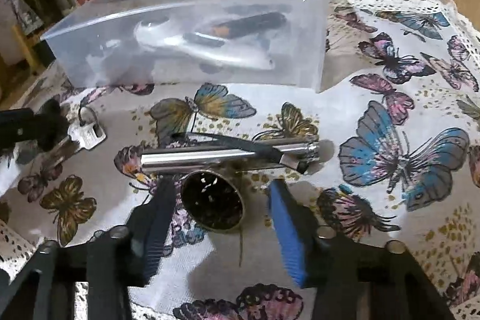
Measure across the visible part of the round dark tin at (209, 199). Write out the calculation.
True size ~ 3.5 cm
Endpoints: (187, 176), (238, 228)
Size in the image = sqrt((238 - 187)**2 + (228 - 176)**2) = 73 px
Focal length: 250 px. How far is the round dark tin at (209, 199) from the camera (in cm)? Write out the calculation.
Distance from the camera = focal length * true size / size in the image = 250 * 3.5 / 73 = 12.0 cm
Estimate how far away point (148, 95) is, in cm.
20.3
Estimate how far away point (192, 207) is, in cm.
11.8
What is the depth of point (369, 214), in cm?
10.5
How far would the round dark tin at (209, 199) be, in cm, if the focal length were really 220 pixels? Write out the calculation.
Distance from the camera = focal length * true size / size in the image = 220 * 3.5 / 73 = 10.5 cm
